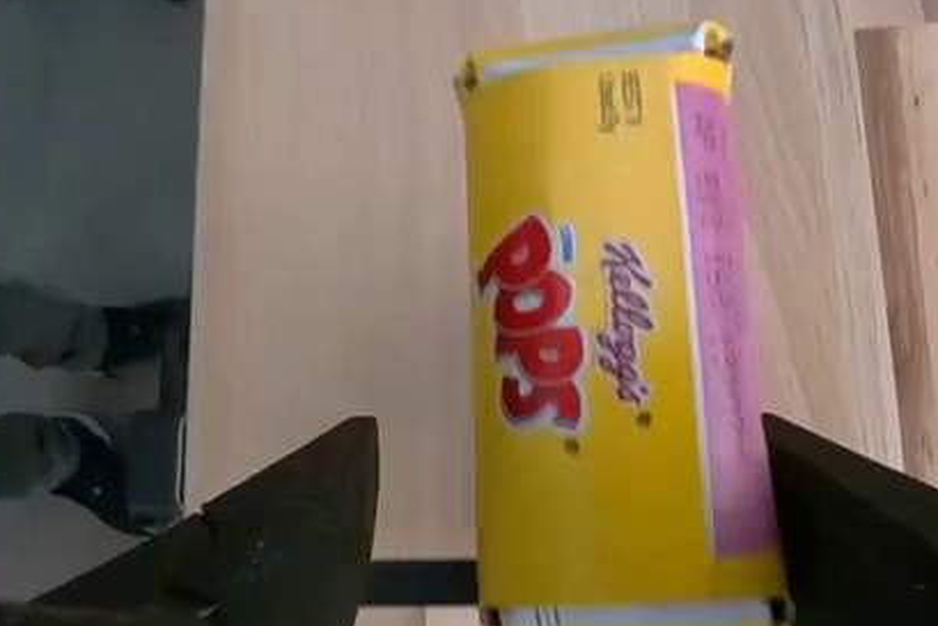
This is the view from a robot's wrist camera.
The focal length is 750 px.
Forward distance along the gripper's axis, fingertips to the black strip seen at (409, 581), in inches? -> Around 1.9 inches to go.
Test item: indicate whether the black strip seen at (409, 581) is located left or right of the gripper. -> I'm going with left.
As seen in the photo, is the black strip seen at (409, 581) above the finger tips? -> No.
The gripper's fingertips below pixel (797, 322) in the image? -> Yes.
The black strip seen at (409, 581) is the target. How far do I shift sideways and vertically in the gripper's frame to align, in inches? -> To line the gripper up with the black strip seen at (409, 581) in its own frame, it should move 1.3 inches to the left and 2.6 inches down.
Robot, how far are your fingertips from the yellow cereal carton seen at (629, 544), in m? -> Around 0.028 meters to the yellow cereal carton seen at (629, 544).
